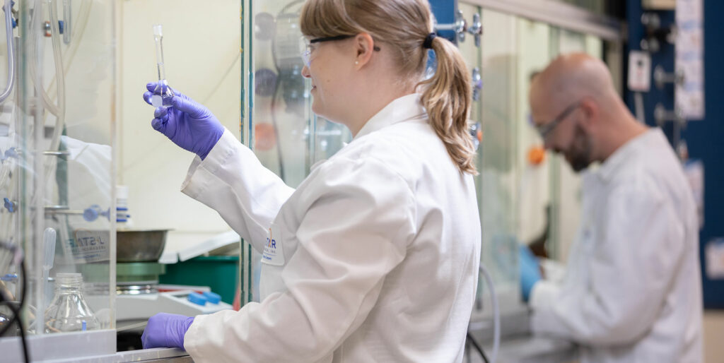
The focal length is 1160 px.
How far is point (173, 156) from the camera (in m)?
2.318
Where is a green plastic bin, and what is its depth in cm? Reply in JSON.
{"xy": [206, 274], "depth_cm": 260.7}
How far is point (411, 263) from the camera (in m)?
1.946
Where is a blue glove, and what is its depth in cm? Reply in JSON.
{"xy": [185, 122], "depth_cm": 220.9}
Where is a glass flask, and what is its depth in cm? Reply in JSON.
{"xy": [69, 306], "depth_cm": 200.4}
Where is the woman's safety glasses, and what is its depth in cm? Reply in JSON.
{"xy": [310, 46], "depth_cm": 212.4}
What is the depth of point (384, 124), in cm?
205.5
